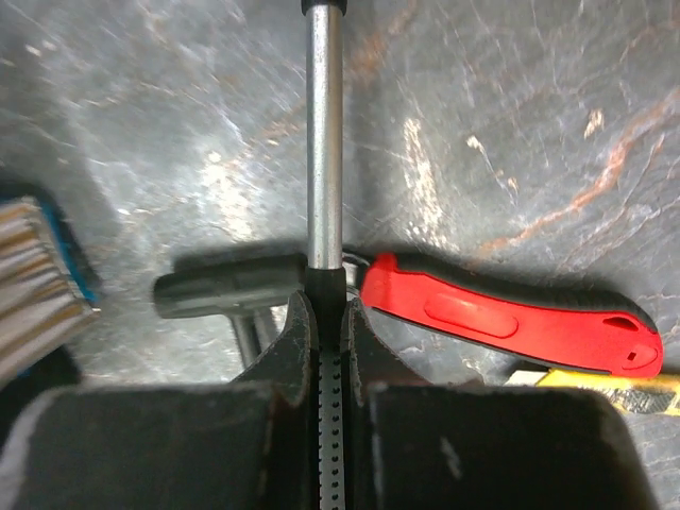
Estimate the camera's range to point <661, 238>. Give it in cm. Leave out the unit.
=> 19
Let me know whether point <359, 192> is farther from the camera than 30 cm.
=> Nope
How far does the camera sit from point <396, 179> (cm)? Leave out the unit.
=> 18
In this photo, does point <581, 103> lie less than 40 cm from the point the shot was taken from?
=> Yep
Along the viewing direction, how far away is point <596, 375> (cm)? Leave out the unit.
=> 21
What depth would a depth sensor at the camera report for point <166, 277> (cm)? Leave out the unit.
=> 19
